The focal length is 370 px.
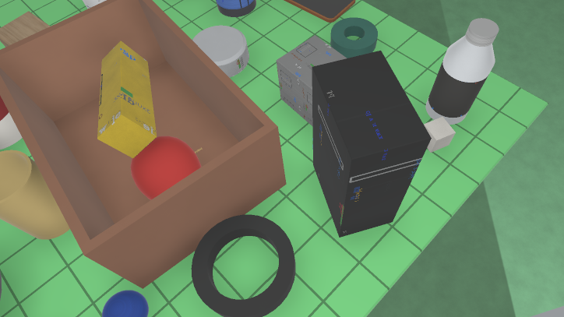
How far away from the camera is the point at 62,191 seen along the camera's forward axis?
345 mm

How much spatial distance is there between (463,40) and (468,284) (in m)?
0.86

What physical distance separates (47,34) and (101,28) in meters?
0.06

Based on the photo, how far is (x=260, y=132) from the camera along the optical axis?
363 mm

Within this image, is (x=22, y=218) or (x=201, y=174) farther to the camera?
(x=22, y=218)

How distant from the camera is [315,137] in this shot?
41.0 cm

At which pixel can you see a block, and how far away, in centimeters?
(439, 134), 45.5 centimeters

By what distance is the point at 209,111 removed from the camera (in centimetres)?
53.4

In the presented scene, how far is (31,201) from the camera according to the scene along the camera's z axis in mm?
397

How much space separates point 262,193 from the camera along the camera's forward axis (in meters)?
0.44

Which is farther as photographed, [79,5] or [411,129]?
[79,5]

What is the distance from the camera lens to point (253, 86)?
1.829ft

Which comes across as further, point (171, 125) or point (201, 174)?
point (171, 125)

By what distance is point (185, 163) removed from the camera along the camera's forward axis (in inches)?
16.23

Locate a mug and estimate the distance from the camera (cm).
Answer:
[23, 204], 39.1 cm

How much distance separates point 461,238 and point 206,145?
91.8 centimetres

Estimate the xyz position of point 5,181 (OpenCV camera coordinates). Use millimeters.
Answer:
(-309, 26, 432)

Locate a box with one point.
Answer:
(364, 141)

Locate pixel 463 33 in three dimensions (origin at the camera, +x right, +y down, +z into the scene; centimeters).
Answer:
(76.9, -53.0, 156.4)

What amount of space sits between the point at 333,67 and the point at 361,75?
2.5cm
